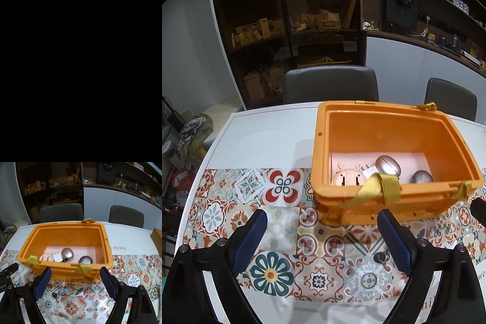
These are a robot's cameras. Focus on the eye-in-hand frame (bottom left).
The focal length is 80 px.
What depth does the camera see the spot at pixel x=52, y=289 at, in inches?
9.9 inches.
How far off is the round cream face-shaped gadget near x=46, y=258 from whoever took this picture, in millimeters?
298 millimeters.
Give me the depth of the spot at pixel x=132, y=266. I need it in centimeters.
31.4 centimeters.
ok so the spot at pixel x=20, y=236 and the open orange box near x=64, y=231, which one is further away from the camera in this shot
The spot at pixel x=20, y=236.
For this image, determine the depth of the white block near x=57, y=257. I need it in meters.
0.317 meters.
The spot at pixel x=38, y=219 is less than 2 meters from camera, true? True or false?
True.
